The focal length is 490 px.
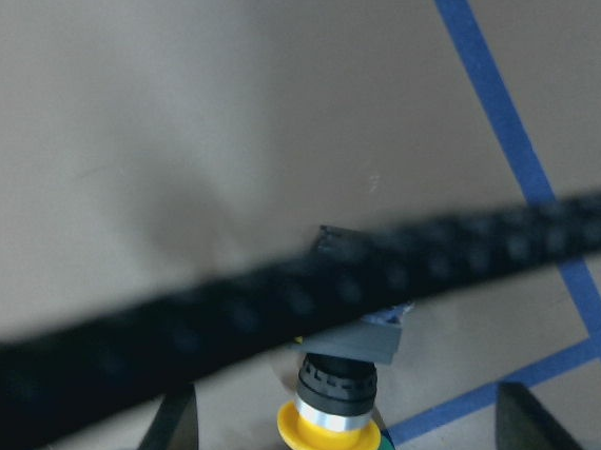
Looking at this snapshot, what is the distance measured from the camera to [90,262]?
0.639 feet

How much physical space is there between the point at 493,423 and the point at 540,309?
53 millimetres

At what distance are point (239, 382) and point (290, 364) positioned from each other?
0.02m

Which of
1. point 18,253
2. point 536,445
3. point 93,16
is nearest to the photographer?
point 536,445

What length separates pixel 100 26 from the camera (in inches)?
6.81

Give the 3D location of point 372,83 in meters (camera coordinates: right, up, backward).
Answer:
(0.026, 0.051, -0.174)

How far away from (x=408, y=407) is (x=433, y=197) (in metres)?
0.09

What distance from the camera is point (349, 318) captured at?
0.595 feet

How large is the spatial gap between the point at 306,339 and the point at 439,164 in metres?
0.08

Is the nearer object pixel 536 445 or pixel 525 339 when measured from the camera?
pixel 536 445

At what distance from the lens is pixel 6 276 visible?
197mm

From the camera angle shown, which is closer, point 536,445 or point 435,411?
point 536,445

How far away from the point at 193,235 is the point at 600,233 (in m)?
0.16

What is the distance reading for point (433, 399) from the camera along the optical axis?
204 millimetres

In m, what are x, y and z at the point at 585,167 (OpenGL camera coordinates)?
(0.105, 0.021, -0.178)

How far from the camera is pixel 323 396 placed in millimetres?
176

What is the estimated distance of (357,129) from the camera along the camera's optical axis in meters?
0.18

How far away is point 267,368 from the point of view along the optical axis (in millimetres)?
204

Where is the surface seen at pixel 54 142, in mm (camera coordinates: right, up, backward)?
(-92, 31, -184)

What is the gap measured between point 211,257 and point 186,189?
0.094 ft

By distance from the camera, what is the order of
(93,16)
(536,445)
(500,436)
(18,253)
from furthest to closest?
(18,253)
(93,16)
(500,436)
(536,445)

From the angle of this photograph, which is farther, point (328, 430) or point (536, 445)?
point (328, 430)

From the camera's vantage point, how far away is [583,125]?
0.574 ft
